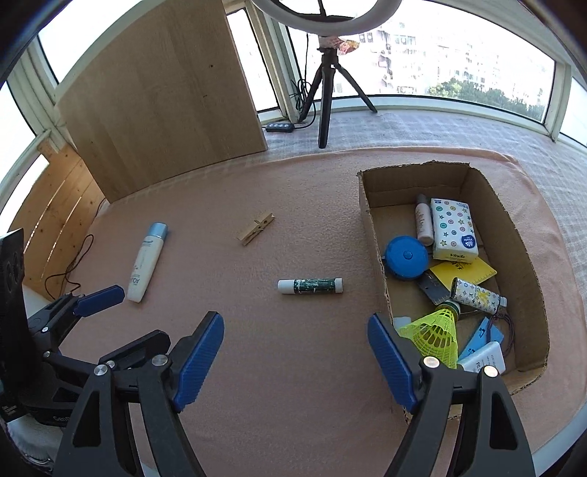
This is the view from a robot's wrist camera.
1. Hey, which is nearer the camera, the spot at (129,246) or the spot at (384,382)?
The spot at (384,382)
2. From where the camera stands, is the spot at (345,63) or the spot at (178,91) closer?
The spot at (178,91)
3. The spot at (357,86) or the spot at (261,396), which one's closer?
The spot at (261,396)
